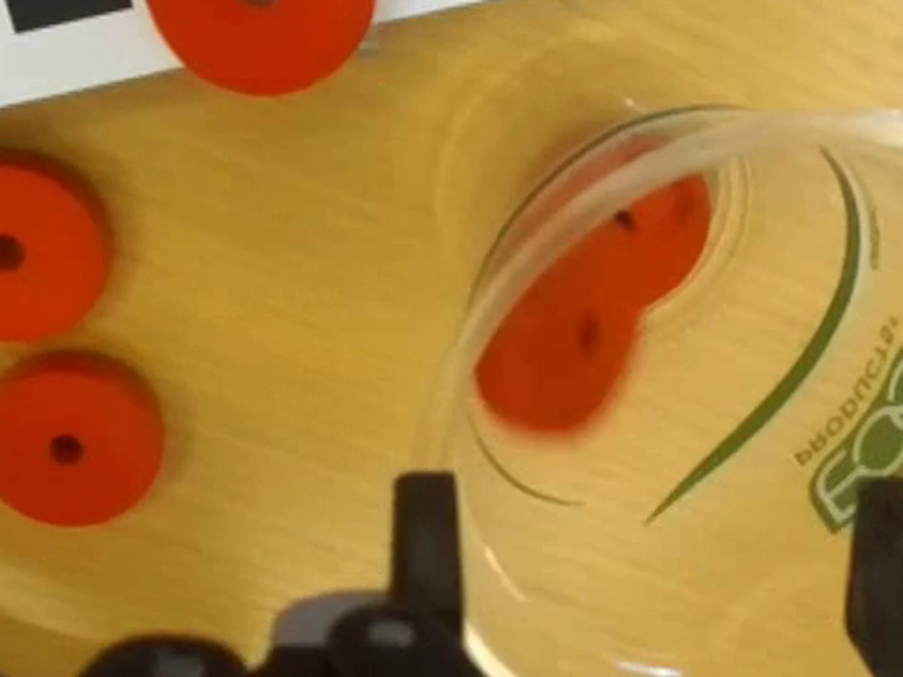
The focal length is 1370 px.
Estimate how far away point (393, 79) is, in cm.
25.6
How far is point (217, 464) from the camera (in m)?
0.289
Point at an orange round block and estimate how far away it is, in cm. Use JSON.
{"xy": [4, 219], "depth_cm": 25.0}
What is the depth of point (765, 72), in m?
0.264
